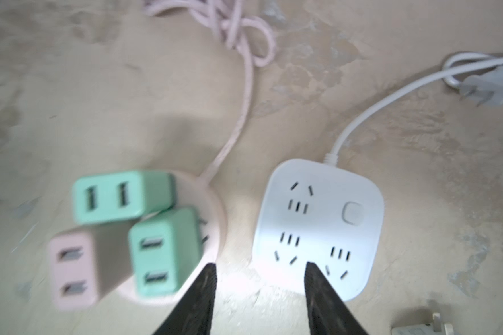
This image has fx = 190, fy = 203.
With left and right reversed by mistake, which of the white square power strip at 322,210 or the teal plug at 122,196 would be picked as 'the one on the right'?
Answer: the teal plug
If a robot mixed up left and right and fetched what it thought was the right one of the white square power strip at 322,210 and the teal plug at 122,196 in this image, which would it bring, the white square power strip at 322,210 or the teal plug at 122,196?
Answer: the teal plug
